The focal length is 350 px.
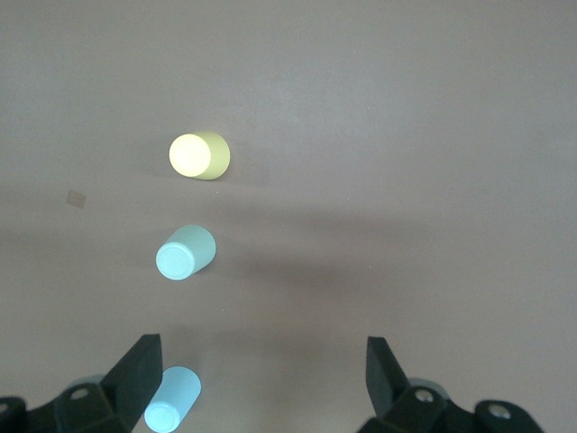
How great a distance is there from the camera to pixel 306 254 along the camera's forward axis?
1.863 feet

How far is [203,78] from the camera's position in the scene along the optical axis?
0.526 metres

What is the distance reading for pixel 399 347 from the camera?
588 mm

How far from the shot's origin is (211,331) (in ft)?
1.963

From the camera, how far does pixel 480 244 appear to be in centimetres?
55.2

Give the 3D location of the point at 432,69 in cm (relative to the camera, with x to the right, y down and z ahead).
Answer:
(20.8, -21.8, 51.1)

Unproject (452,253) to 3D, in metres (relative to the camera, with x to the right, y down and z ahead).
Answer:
(0.258, 0.056, 0.557)

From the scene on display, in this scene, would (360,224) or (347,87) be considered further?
(360,224)

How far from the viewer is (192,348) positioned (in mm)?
606

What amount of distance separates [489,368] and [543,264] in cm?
19.6

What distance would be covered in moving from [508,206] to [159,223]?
556mm

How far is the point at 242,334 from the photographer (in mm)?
597

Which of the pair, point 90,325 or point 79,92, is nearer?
point 79,92

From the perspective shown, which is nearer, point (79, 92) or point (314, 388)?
point (79, 92)

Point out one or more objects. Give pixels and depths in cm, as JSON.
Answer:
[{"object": "cups", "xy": [179, 391], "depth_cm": 56.0}]

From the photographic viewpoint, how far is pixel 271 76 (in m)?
0.522

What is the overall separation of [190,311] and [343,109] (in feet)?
1.361

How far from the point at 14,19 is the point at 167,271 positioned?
447mm
